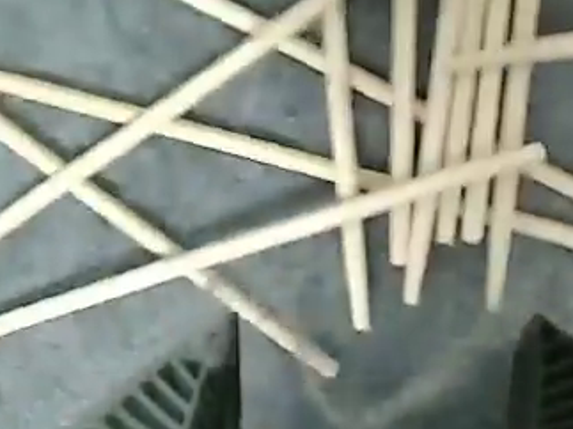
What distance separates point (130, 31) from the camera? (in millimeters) Its depth is about 210 mm.
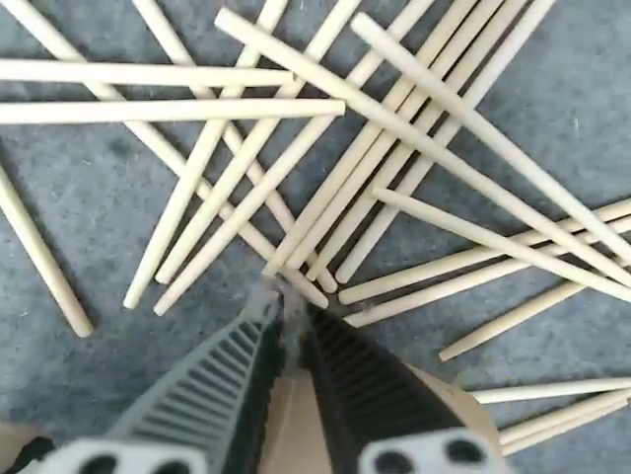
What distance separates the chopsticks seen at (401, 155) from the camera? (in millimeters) Its depth is about 156 mm.
